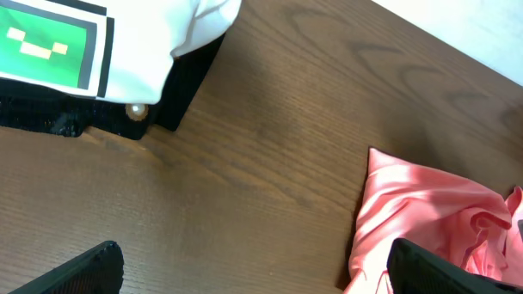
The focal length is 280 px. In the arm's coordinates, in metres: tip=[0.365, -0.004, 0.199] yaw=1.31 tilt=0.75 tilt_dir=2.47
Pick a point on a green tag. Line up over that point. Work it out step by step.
Green tag: at (32, 43)
Going straight down, the gripper lands at: (177, 228)
Error right in the picture ≈ -0.120 m
Error up in the picture ≈ 0.132 m
Picture right, in the arm's axes = (cos(yaw), sin(yaw)) = (cos(1.31), sin(1.31)) = (0.258, 0.966)
Picture up, in the arm's axes = (-sin(yaw), cos(yaw)) = (-0.966, 0.258)
Move = error right × picture right + error up × picture up = -0.120 × (0.258, 0.966) + 0.132 × (-0.966, 0.258) = (-0.158, -0.082) m
New position = tip + move = (0.365, -0.004) + (-0.158, -0.082) = (0.207, -0.086) m
Distance to move = √((-0.158)² + (-0.082)²) = 0.178 m
Lined up before the move (within 0.02 m)? 0.178 ≥ 0.02, so no
